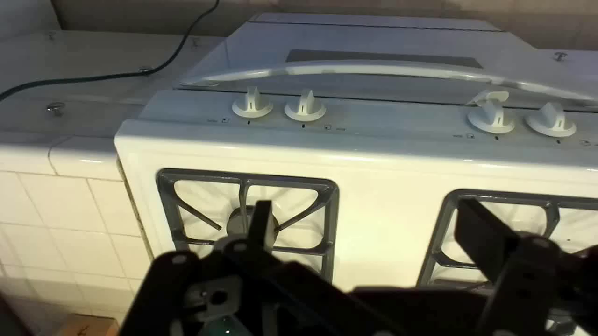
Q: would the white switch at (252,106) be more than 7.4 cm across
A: no
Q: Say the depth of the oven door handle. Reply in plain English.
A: Somewhere near 52.9 cm.
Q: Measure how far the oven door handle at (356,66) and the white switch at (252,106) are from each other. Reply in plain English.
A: It's about 17.8 cm.
